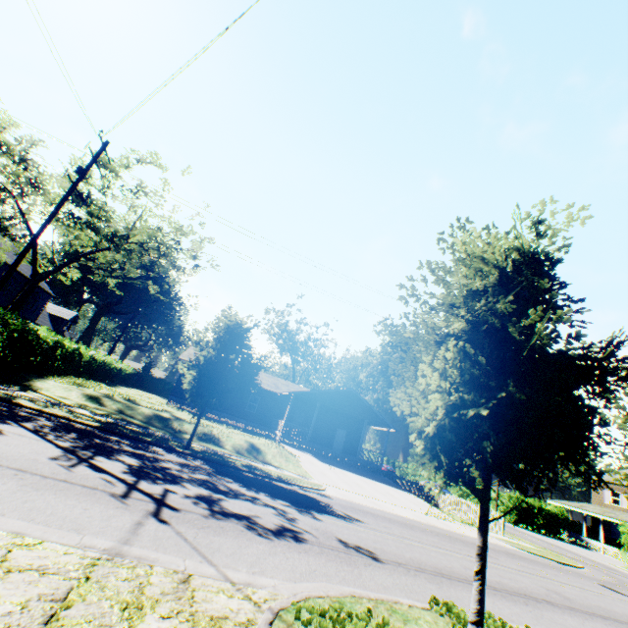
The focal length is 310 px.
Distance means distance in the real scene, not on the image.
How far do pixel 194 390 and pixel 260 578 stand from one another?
959 cm

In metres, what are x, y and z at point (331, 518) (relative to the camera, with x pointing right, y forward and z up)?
(0.53, 9.62, -6.27)

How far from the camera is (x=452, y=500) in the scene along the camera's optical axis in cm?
2411

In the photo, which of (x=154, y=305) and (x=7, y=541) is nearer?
(x=7, y=541)

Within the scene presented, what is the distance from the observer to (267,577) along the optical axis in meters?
4.62

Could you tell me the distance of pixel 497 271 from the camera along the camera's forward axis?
230 inches

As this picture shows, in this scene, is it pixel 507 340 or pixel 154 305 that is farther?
pixel 154 305

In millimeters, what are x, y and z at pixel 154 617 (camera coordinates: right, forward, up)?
(-1538, 3029, -2930)

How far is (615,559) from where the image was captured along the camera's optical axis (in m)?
33.3

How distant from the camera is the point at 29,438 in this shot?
302 inches

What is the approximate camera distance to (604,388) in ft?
16.1

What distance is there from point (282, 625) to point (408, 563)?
566cm

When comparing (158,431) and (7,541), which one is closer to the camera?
(7,541)

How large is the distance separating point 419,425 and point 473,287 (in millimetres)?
2734

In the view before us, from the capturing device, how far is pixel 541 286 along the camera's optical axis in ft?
16.4

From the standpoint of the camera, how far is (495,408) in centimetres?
513

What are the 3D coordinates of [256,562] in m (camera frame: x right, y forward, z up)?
(-0.91, 4.98, -3.94)

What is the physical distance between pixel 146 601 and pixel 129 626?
0.47 metres

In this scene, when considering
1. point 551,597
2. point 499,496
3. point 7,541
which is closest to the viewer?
point 7,541

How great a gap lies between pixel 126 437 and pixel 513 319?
13.2 meters

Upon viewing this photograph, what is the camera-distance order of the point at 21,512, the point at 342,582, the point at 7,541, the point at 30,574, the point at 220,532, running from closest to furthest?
the point at 30,574, the point at 7,541, the point at 21,512, the point at 342,582, the point at 220,532

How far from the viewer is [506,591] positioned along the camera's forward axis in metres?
8.10

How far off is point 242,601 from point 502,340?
5.14 meters
